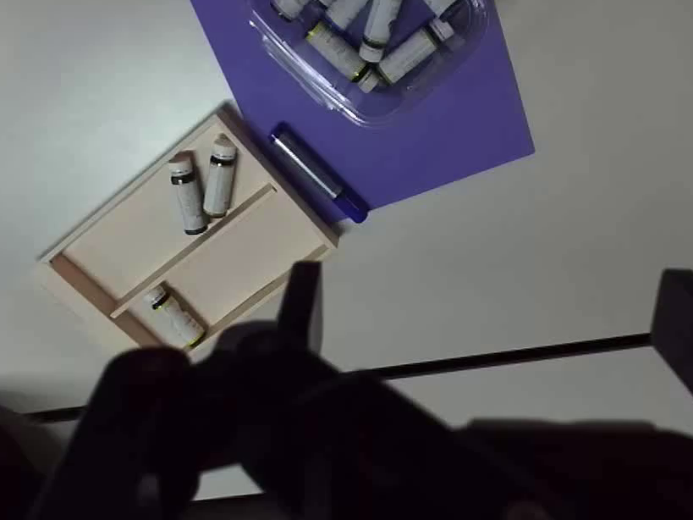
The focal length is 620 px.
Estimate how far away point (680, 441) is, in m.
0.095
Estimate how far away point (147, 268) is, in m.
0.674
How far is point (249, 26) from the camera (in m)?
0.574
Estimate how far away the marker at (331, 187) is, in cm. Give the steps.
Actual size: about 12.9 cm
Edges: (273, 129), (364, 220)
Size in the image = sqrt((364 - 273)^2 + (220 - 129)^2) = 129 px
Depth = focal length * actual size / size in the image = 620 * 12.9 / 129 = 62.0 cm
